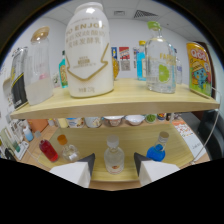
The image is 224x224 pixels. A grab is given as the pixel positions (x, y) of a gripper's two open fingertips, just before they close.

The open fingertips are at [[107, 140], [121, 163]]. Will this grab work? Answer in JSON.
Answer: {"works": true}

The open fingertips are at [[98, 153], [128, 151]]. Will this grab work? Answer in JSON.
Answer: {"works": true}

